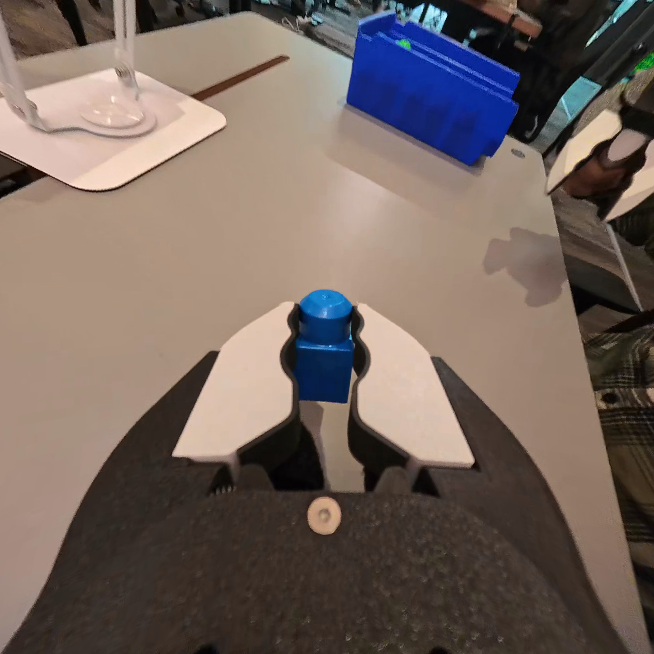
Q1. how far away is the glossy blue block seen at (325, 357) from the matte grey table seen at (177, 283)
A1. 16.5 centimetres.

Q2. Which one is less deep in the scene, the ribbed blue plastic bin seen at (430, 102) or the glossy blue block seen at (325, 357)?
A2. The glossy blue block.

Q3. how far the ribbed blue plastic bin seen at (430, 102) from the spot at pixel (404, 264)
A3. 33.9 centimetres.

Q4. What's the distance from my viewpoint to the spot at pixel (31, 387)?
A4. 17.0 centimetres.

